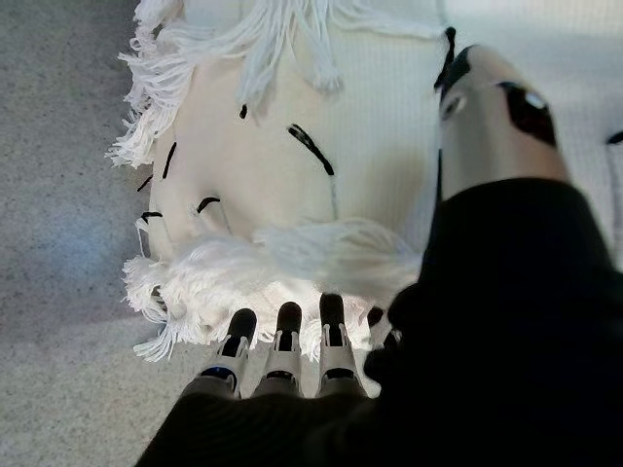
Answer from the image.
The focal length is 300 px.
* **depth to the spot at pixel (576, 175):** 8.1 cm
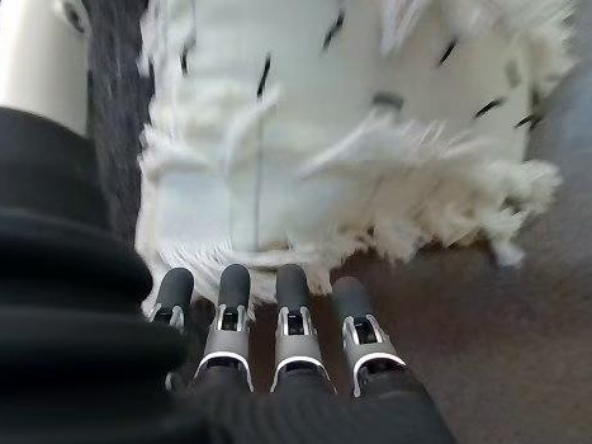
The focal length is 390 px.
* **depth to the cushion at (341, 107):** 22.3 cm
